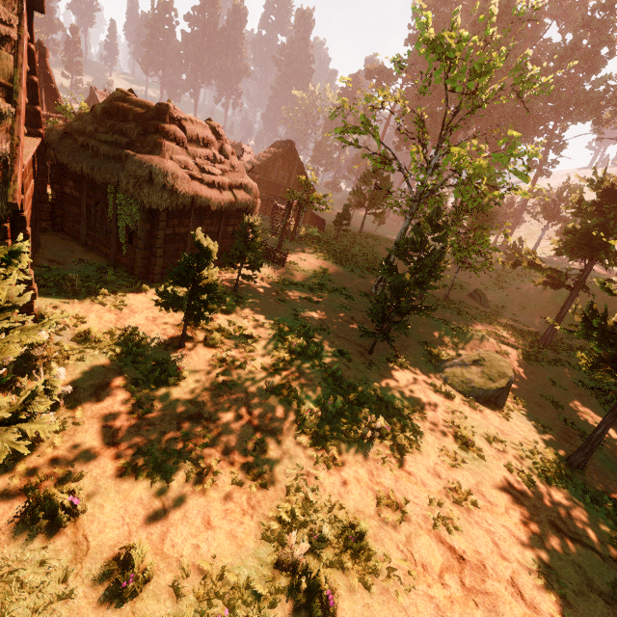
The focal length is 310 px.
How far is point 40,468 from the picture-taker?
214 inches

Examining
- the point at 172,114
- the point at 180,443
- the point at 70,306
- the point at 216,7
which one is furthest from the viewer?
the point at 216,7

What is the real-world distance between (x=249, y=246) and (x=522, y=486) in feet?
40.8

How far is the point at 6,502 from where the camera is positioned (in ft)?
16.0

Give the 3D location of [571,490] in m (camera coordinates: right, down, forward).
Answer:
(7.56, 5.23, 8.88)

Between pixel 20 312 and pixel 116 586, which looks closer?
pixel 116 586

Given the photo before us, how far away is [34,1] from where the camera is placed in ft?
26.0

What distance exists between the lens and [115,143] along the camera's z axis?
12055 mm

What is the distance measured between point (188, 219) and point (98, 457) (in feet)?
32.8

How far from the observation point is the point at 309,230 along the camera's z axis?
2852 centimetres

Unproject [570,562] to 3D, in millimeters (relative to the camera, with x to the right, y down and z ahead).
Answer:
(5707, 5539, 6727)

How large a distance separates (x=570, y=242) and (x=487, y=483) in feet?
51.6

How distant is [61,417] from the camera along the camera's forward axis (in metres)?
6.39

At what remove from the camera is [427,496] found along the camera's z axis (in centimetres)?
725

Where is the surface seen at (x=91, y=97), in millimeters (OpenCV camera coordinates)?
(-26073, -25264, 37000)

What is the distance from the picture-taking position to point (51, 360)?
755cm

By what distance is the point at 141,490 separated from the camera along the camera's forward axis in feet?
18.5

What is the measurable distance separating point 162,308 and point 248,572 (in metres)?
8.66

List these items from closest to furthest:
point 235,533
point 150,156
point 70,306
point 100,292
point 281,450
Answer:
1. point 235,533
2. point 281,450
3. point 70,306
4. point 100,292
5. point 150,156

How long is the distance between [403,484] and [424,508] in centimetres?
63

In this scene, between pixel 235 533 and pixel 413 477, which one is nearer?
pixel 235 533

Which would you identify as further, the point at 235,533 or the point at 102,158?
the point at 102,158

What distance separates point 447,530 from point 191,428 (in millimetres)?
6042
